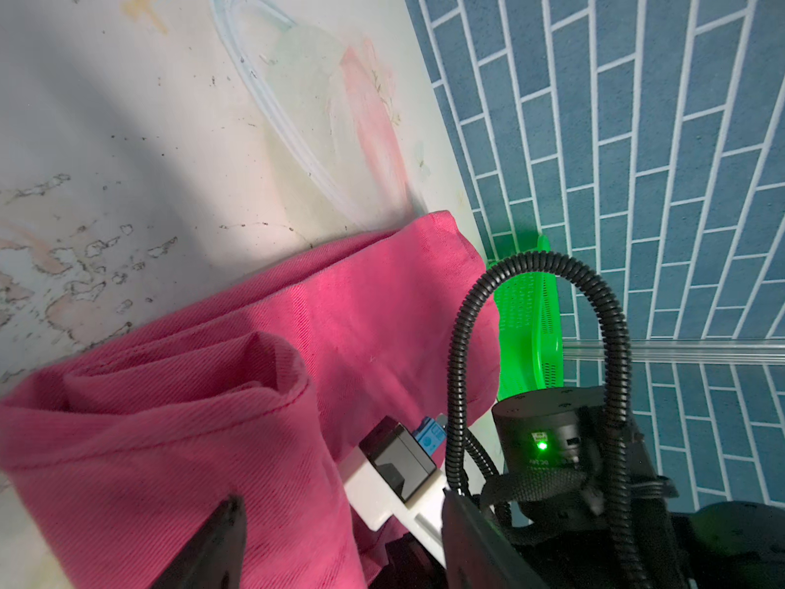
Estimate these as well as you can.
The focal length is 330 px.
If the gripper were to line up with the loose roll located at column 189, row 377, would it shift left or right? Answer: left
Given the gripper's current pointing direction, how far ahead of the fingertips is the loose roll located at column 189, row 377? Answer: approximately 5.2 centimetres
